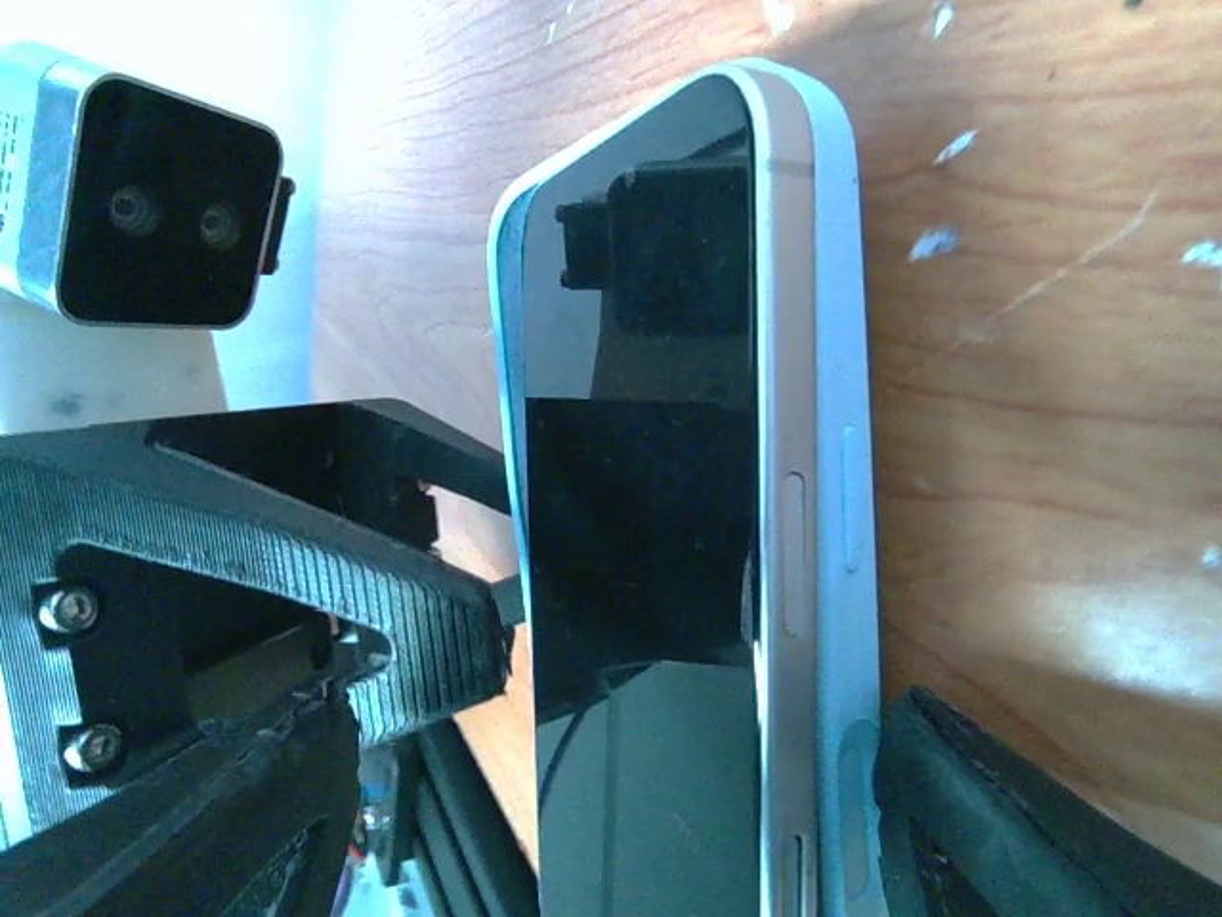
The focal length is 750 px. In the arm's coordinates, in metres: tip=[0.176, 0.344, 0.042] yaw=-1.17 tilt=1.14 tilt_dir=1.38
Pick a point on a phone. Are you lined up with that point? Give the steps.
Phone: at (676, 256)
Going straight down, the gripper lands at: (687, 698)
Offset right in the picture ≈ 0.004 m
Offset up in the picture ≈ 0.058 m
Picture right, in the arm's axes = (cos(yaw), sin(yaw)) = (cos(-1.17), sin(-1.17)) = (0.390, -0.921)
Picture up, in the arm's axes = (-sin(yaw), cos(yaw)) = (0.921, 0.390)
Move = offset right * picture right + offset up * picture up = 0.004 * (0.390, -0.921) + 0.058 * (0.921, 0.390) = (0.055, 0.019) m
New position = tip + move = (0.176, 0.344) + (0.055, 0.019) = (0.231, 0.363) m
Distance to move = sqrt(0.055^2 + 0.019^2) = 0.058 m
Lined up (within 0.02 m)? 0.058 >= 0.02, so no
